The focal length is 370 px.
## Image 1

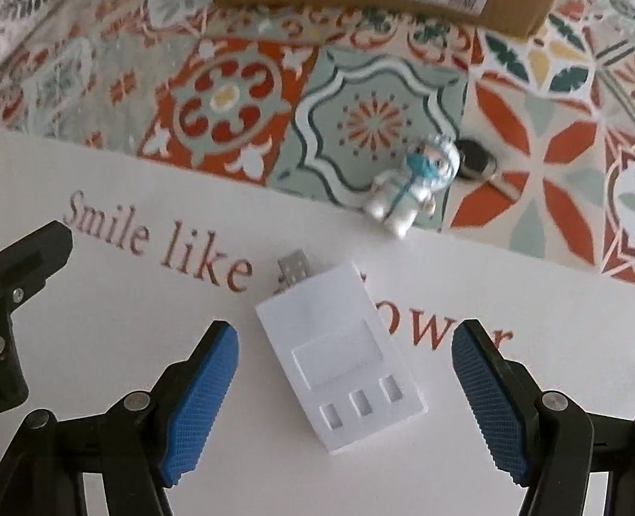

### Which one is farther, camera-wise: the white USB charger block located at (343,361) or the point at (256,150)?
The point at (256,150)

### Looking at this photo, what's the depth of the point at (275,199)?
19.0 centimeters

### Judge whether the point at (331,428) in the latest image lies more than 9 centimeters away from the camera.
Yes

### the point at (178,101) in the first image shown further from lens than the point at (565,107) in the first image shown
Yes

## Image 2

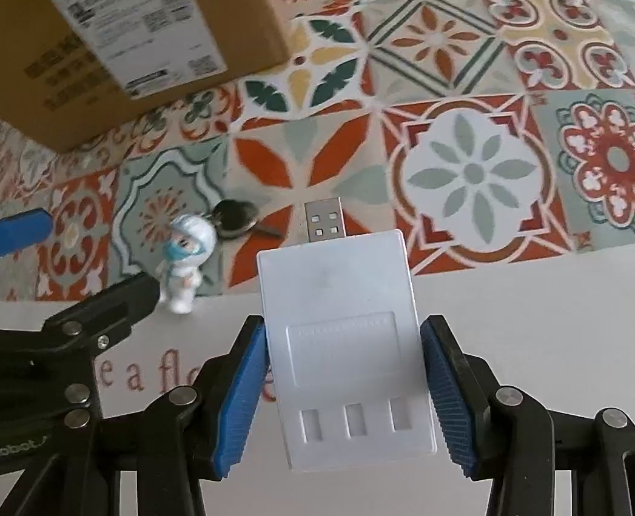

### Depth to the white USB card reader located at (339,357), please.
11.1 centimeters

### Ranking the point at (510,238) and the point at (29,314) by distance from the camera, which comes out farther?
The point at (29,314)

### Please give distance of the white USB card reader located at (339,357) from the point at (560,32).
25.1 centimeters

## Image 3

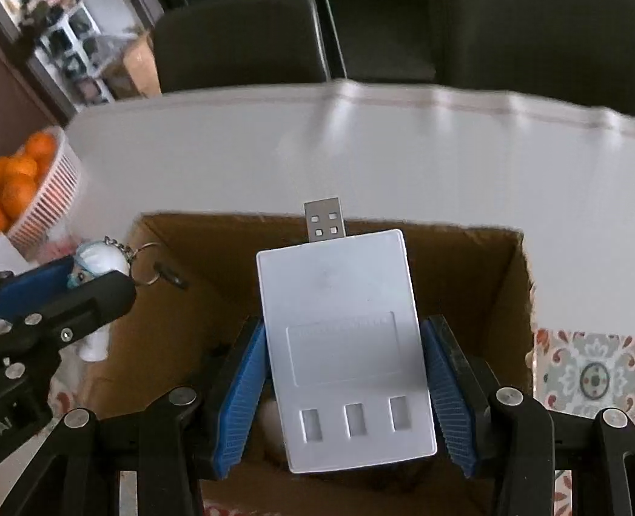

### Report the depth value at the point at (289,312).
11.6 centimeters

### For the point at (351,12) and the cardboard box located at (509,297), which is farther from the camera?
The point at (351,12)

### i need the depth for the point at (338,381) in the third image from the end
15.2 centimeters

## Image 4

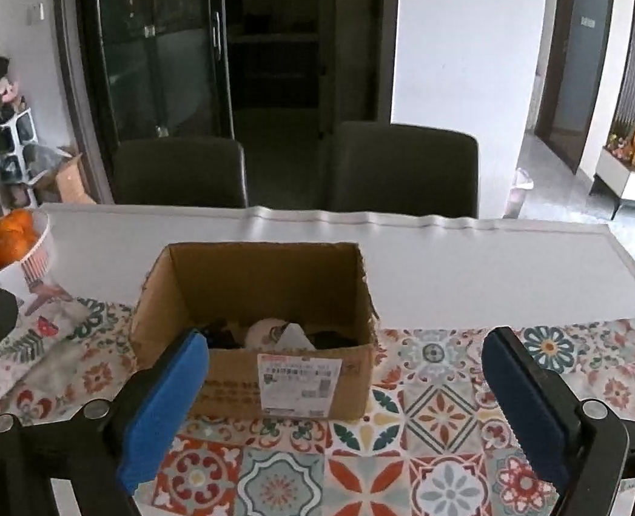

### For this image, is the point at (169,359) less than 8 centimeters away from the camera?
No

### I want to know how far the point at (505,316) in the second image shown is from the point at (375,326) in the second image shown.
8.3 centimeters

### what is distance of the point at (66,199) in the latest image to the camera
164.4 centimeters

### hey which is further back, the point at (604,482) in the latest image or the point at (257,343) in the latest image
The point at (257,343) in the latest image

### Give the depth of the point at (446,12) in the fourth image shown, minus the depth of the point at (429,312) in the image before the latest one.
84.0 centimeters

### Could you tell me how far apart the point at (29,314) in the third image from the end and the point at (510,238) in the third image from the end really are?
34.4 centimeters

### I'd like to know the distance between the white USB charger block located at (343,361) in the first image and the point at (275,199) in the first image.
8.8 centimeters

